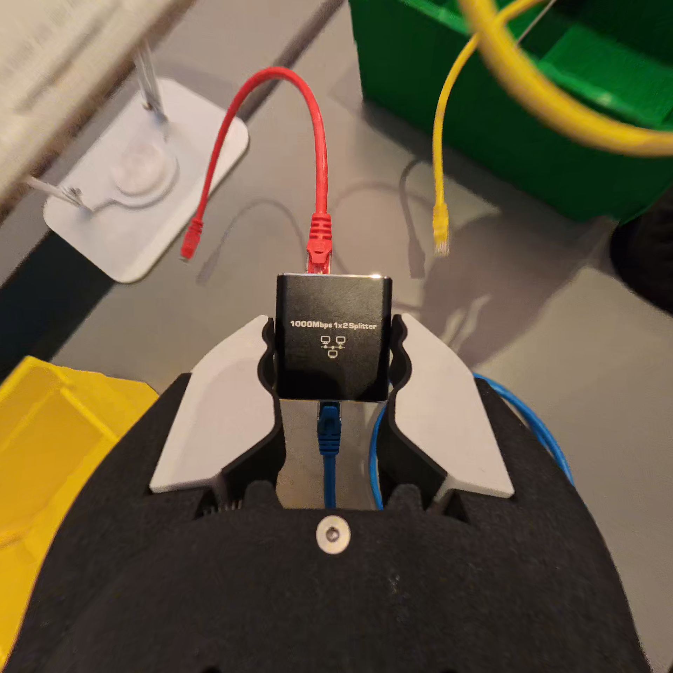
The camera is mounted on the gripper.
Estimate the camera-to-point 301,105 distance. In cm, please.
~32.1cm
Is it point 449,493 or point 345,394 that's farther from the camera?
Point 345,394
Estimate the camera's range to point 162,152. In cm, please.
~32.0cm
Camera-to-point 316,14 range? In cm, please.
~33.9cm
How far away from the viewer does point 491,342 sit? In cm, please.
~25.7cm
